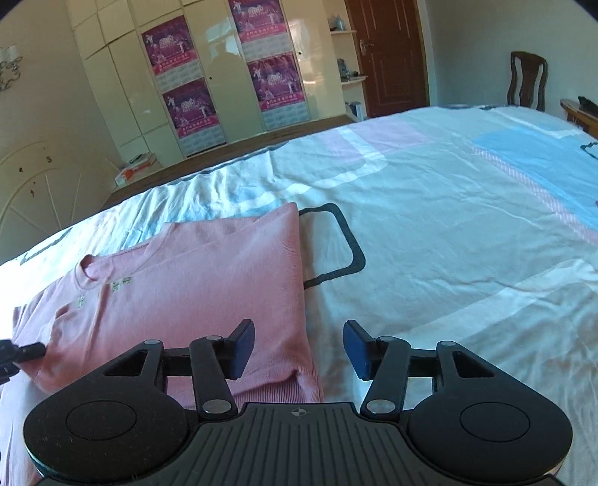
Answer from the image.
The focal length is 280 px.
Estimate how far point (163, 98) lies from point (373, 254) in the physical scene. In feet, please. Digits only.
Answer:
8.1
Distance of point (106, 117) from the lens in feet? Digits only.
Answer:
6.0
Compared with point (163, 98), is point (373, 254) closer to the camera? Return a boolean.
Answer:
true
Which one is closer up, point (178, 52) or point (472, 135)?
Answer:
point (472, 135)
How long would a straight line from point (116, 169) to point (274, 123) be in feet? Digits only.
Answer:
4.8
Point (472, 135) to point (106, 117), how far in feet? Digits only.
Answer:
8.9
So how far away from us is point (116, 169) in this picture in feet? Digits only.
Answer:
6.5
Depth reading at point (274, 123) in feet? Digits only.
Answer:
7.3
